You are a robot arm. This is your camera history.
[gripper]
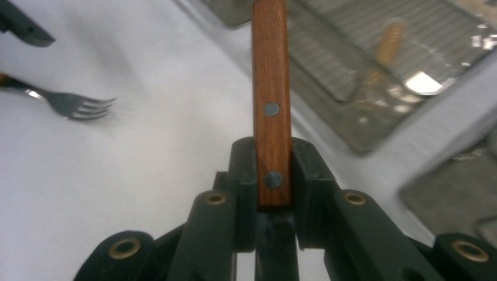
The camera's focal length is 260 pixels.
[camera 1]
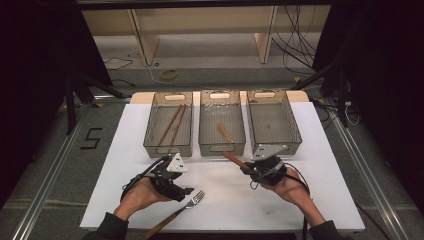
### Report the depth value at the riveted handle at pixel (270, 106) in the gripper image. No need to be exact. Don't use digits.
Ninety-three millimetres

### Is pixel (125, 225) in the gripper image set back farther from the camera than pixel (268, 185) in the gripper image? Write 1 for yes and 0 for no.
1

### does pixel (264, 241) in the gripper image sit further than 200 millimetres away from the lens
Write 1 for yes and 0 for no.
0

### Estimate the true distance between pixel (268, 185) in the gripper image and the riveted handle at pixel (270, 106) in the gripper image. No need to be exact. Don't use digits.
Twenty-nine millimetres

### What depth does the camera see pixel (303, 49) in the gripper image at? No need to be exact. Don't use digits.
Two hundred fifty-two millimetres

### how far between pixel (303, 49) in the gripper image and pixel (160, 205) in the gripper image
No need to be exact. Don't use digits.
One hundred ninety-three millimetres

